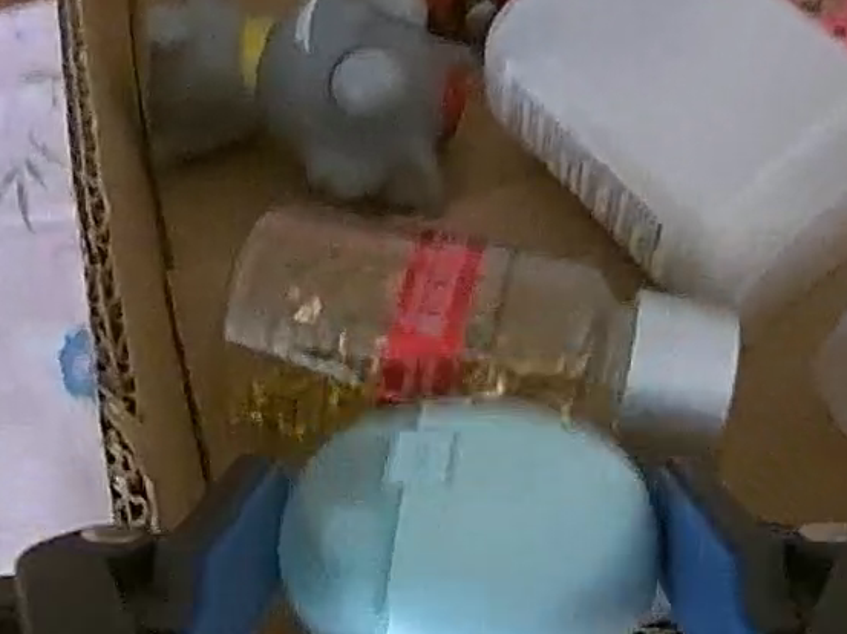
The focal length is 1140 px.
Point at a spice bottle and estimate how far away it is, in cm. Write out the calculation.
Location: (346, 319)
Endpoints: (226, 320), (730, 398)
Apparent size = √((730 - 226)² + (398 - 320)²) = 510 px
Real size ≈ 8.9 cm
Distance = focal length × real size / apparent size = 1140 × 8.9 / 510 = 19.9 cm
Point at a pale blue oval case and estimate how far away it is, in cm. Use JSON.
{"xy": [466, 547], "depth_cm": 13.0}
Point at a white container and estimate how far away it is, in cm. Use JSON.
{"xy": [686, 104], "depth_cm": 22.8}
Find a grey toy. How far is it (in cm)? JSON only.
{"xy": [346, 84], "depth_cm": 24.3}
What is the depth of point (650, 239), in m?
0.23
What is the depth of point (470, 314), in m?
0.20
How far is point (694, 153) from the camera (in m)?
0.22
